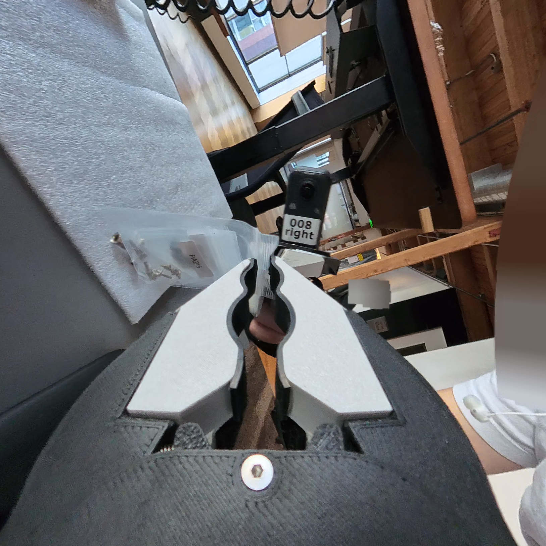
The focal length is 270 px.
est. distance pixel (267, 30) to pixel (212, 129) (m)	3.26
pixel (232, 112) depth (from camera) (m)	4.59
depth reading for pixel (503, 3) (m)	2.93
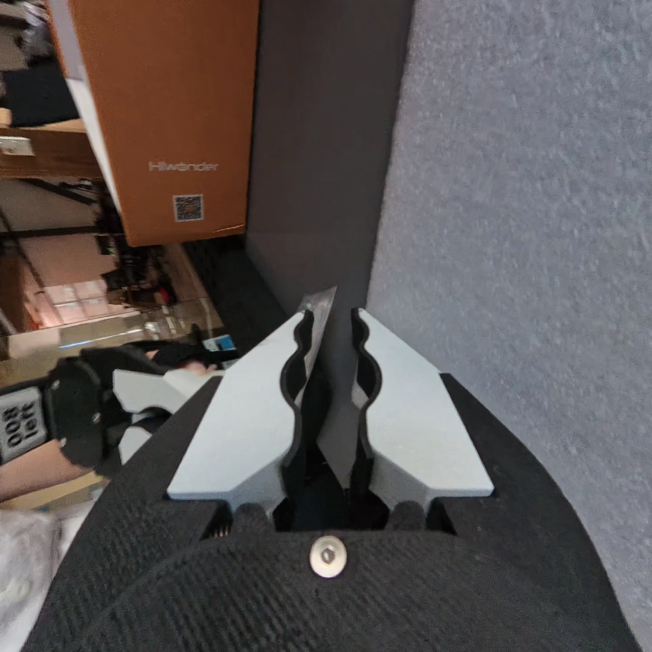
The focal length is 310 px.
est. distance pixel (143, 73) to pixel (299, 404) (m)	0.20
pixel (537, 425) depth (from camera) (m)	0.09
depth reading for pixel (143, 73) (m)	0.16
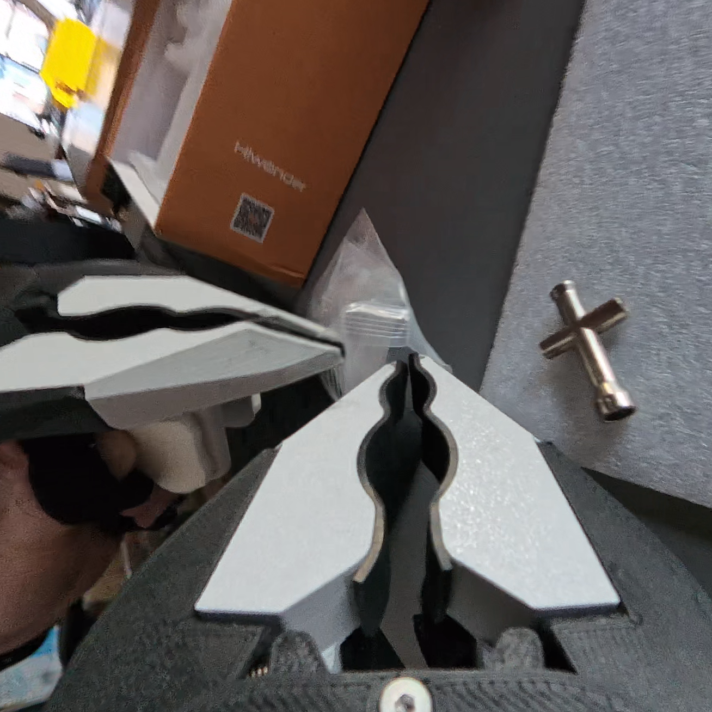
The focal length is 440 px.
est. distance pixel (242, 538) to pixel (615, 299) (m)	0.11
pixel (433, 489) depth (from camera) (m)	0.16
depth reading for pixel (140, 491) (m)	0.15
